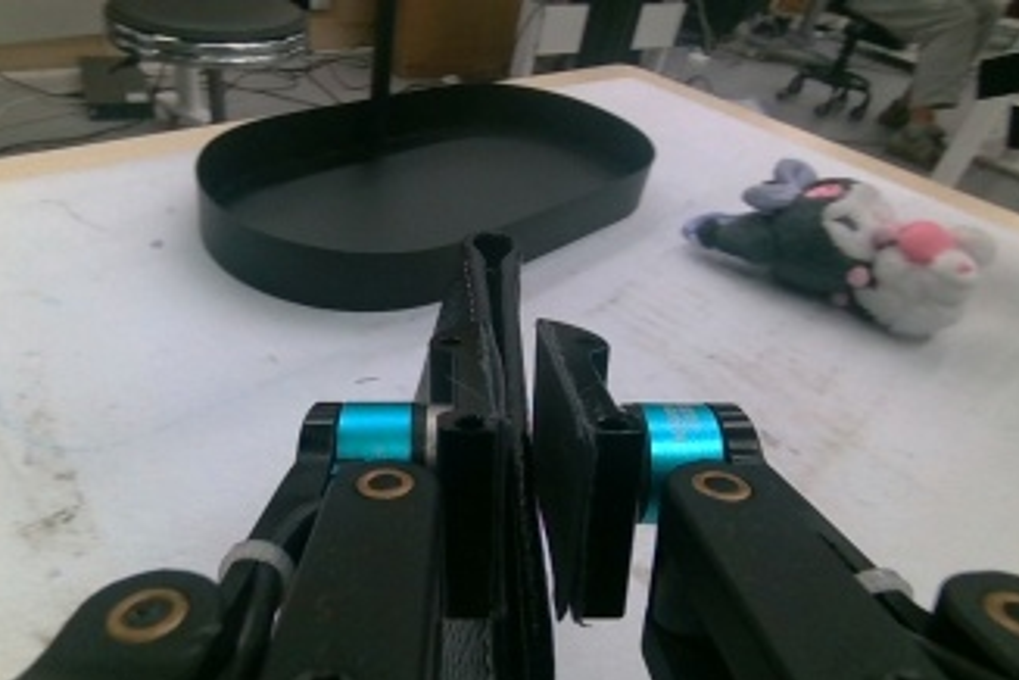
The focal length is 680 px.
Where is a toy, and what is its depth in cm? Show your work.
Pixel: (895, 269)
Edges: (815, 295), (863, 186)
Size in pixels = sqrt((863 - 815)^2 + (295 - 186)^2) = 119 px
Physical size ≈ 5.9 cm
Distance = focal length * physical size / size in pixels = 680 * 5.9 / 119 = 33.7 cm
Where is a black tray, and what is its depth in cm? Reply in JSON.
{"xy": [347, 191], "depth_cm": 38.0}
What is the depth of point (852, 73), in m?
3.29
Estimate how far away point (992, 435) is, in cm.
29.2
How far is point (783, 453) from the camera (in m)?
0.26
